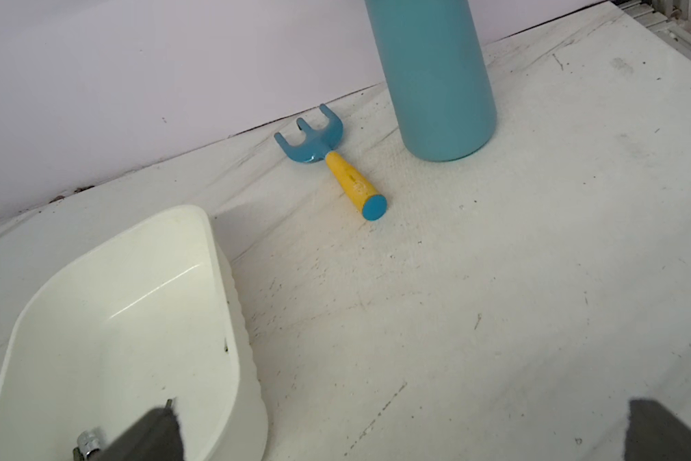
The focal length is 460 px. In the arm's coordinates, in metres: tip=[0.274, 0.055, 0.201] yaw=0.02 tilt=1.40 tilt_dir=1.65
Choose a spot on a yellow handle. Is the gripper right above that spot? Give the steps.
Yellow handle: at (362, 193)
Where the gripper would land: below the picture
Gap right in the picture ≈ -0.088 m
Gap up in the picture ≈ 0.276 m
Picture right, in the arm's axes = (cos(yaw), sin(yaw)) = (cos(0.02), sin(0.02)) = (1.000, 0.020)
Picture up, in the arm's axes = (-sin(yaw), cos(yaw)) = (-0.020, 1.000)
Move = gap right · picture right + gap up · picture up = -0.088 · (1.000, 0.020) + 0.276 · (-0.020, 1.000) = (-0.094, 0.274) m
Goal = tip + move = (0.274, 0.055) + (-0.094, 0.274) = (0.180, 0.329) m
Distance to move = √((-0.094)² + 0.274²) = 0.290 m
Lined up (within 0.02 m)? 0.290 ≥ 0.02, so no
